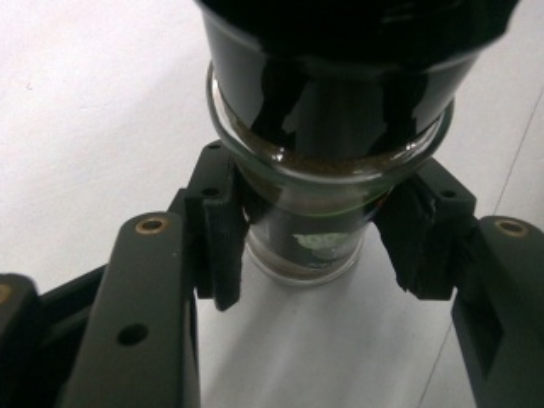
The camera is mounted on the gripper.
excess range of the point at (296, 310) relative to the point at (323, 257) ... 3.1 cm
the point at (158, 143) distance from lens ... 15.2 cm
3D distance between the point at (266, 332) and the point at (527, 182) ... 11.6 cm
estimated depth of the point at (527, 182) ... 14.0 cm
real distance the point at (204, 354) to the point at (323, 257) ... 5.5 cm
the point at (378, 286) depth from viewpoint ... 12.5 cm
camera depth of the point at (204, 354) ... 11.7 cm
